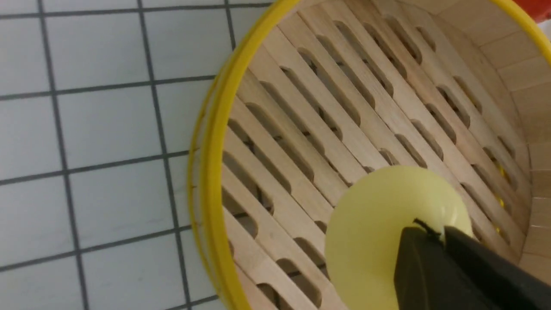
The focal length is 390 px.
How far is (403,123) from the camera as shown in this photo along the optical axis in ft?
0.769

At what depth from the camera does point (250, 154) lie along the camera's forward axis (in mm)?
194

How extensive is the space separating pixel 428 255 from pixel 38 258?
7.20 inches

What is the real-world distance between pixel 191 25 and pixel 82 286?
0.153m

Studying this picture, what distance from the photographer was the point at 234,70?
0.549ft

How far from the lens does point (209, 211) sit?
15.1cm

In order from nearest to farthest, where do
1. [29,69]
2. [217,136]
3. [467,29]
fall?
[217,136] → [29,69] → [467,29]

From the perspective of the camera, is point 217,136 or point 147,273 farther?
point 147,273

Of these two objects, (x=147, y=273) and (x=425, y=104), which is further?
(x=425, y=104)

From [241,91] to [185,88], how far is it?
0.134 feet

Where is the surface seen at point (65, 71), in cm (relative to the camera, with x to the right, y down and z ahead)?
(-11.1, -4.6, 20.4)

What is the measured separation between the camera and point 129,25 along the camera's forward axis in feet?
0.710

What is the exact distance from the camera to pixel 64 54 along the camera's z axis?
8.05 inches

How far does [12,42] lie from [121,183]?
8.9 cm

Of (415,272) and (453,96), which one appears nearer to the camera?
(415,272)

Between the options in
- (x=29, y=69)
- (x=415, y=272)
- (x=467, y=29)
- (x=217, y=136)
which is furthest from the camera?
(x=467, y=29)

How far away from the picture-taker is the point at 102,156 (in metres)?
0.206

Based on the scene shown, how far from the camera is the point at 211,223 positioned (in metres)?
0.150

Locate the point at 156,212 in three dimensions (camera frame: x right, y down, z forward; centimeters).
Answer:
(-6.6, 2.9, 21.2)

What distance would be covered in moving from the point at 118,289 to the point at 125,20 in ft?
0.475

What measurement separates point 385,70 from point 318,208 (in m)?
0.094

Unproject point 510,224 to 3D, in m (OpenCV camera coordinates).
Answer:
(0.147, 0.041, 0.247)

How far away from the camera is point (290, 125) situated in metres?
0.211
